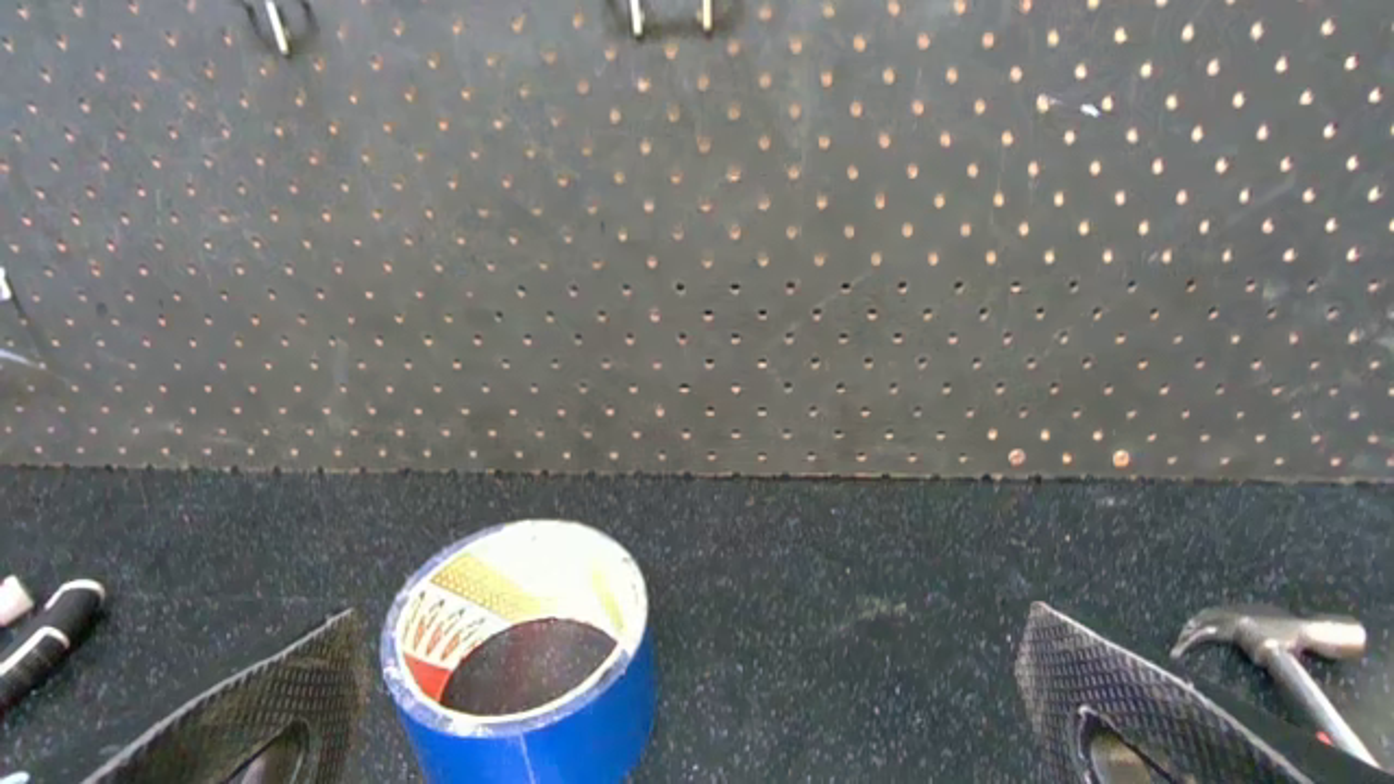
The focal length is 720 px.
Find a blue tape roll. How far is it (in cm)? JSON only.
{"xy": [523, 730], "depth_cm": 20.1}
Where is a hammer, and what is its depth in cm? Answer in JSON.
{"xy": [1277, 639], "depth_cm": 26.4}
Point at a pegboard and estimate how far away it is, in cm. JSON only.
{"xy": [698, 260], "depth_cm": 33.0}
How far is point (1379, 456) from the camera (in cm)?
34.4
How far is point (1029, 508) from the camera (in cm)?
34.7
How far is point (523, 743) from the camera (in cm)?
20.2
